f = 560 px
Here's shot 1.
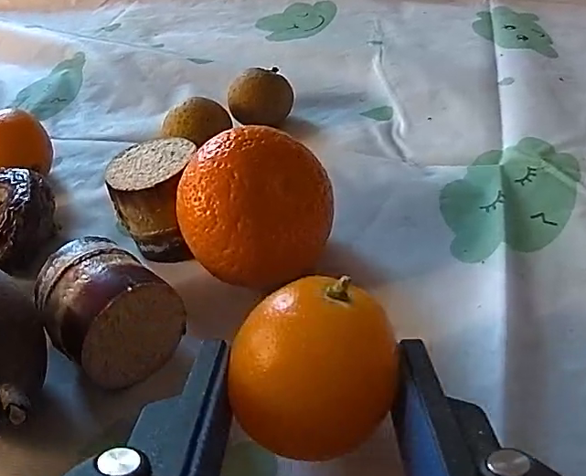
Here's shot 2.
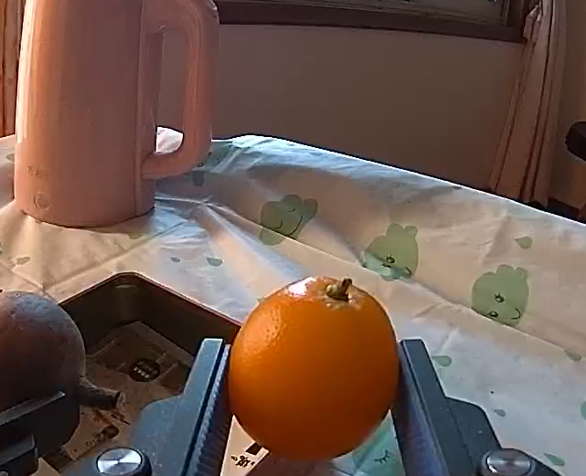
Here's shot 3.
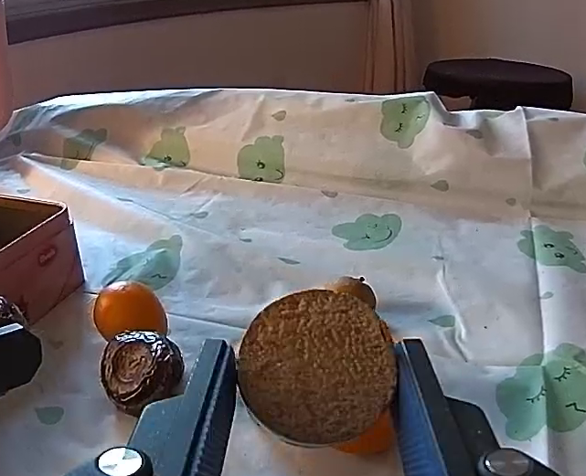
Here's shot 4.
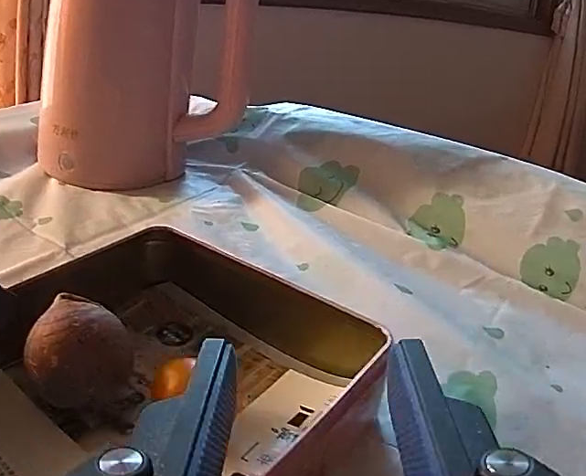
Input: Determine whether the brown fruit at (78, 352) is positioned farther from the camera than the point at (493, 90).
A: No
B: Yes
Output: A
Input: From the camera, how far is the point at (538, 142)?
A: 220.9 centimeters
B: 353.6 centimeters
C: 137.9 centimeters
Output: A
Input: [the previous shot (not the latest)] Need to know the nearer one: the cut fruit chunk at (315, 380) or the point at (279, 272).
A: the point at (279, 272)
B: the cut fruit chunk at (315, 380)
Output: B
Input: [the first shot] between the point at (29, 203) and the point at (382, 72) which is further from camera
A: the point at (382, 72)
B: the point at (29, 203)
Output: A
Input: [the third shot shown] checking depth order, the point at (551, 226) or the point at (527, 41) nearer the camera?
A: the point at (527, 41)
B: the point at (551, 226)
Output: B
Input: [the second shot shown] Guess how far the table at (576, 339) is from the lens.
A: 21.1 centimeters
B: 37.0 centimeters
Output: B
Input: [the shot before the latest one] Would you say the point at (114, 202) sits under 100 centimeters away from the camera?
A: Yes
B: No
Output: A
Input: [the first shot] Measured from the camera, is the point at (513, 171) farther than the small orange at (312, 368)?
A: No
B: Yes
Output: B
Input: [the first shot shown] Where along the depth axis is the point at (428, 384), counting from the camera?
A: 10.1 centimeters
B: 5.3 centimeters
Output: A
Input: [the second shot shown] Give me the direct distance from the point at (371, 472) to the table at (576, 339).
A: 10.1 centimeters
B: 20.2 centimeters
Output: B
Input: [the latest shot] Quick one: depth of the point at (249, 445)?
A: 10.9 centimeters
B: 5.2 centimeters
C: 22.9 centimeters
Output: C
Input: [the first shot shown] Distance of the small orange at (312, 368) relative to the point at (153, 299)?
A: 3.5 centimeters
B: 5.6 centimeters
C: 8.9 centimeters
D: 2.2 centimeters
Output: B
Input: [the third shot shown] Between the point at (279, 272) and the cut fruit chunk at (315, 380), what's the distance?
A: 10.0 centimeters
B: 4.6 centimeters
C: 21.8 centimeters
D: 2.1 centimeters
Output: C
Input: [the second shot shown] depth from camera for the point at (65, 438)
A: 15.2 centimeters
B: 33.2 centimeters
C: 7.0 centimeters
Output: A
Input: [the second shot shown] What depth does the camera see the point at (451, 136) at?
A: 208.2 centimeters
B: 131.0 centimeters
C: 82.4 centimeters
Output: A
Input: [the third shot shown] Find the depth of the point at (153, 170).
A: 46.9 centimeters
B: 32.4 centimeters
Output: A
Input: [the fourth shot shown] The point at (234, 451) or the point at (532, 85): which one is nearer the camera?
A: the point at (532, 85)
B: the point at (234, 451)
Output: B
